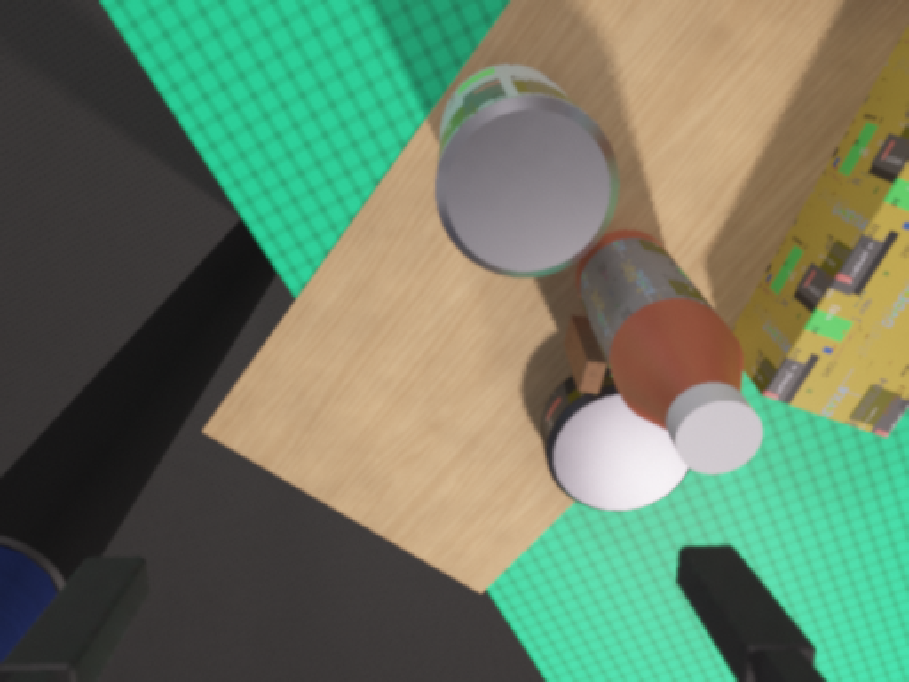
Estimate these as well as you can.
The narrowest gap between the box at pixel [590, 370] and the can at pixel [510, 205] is 73 millimetres.
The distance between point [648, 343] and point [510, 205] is 79 millimetres.
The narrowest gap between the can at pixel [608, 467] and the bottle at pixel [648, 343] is 24 millimetres.
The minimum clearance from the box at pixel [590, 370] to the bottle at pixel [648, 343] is 4 millimetres.
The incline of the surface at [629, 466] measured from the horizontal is 0 degrees.
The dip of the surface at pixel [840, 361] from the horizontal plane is 0 degrees.
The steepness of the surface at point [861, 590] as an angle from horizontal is 0 degrees.
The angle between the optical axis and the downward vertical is 25 degrees.
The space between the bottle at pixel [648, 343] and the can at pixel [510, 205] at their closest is 41 millimetres.
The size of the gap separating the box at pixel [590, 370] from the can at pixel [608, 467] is 12 millimetres.
